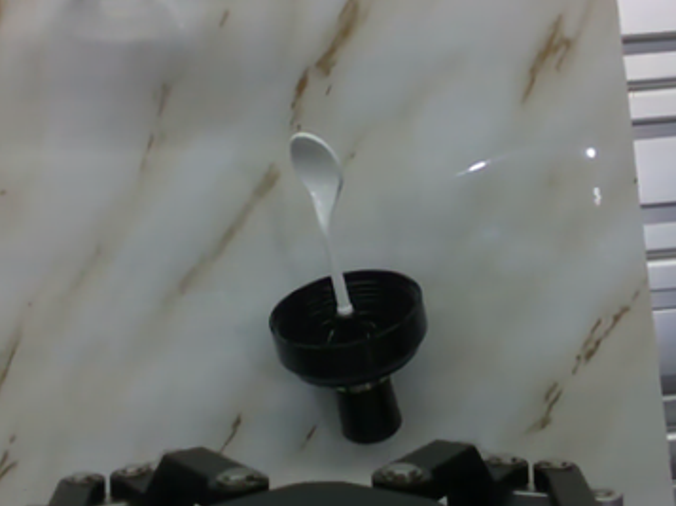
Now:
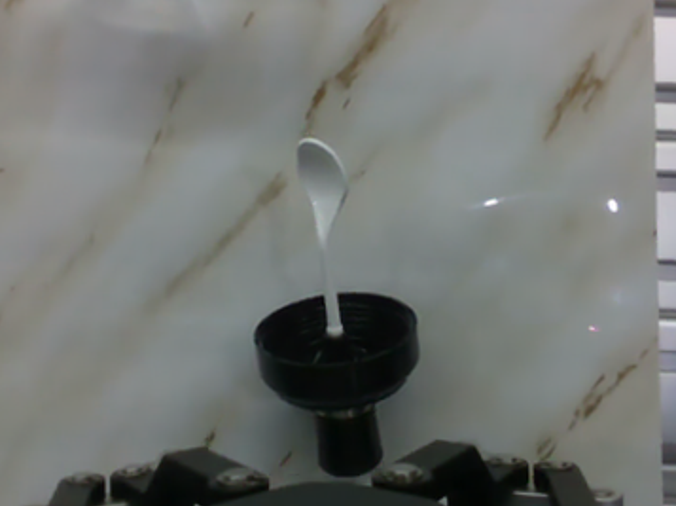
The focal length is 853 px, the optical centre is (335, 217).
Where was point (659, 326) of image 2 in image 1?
[648, 268]
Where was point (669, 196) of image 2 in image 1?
[646, 143]
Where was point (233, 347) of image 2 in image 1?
[250, 337]
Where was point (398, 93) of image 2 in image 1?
[377, 74]
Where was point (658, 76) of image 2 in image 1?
[624, 29]
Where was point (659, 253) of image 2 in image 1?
[642, 198]
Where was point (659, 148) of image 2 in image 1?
[633, 98]
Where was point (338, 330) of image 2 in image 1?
[348, 309]
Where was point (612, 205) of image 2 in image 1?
[591, 153]
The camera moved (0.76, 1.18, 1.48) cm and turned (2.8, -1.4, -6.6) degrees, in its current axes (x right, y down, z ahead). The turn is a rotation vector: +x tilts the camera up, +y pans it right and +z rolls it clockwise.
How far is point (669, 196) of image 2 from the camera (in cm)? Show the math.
Match in image 1: (646, 143)
Lens distortion: small
Corrected for the turn = (646, 143) rotated by (-2.8, 1.4, 6.6) degrees = (673, 222)
Parallax in y = 222 - 196 = 26 px
Pixels from centre = 222 - 217 = 5 px
Depth = (focal length · move down - pixels from centre · move ahead) / parallax = (853 · 1.18 - 5 · 1.48) / 26 = (1006.54 - 7.4) / 26 = 999.14 / 26 = 38.4 cm
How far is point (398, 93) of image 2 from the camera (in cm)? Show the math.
Match in image 1: (377, 74)
Lens distortion: small
Corrected for the turn = (377, 74) rotated by (-2.8, 1.4, 6.6) degrees = (411, 123)
Parallax in y = 123 - 93 = 30 px
Pixels from centre = 123 - 217 = -94 px
Depth = (focal length · move down - pixels from centre · move ahead) / parallax = (853 · 1.18 - (-94) · 1.48) / 30 = (1006.54 - (-139.12)) / 30 = 1145.66 / 30 = 38.2 cm
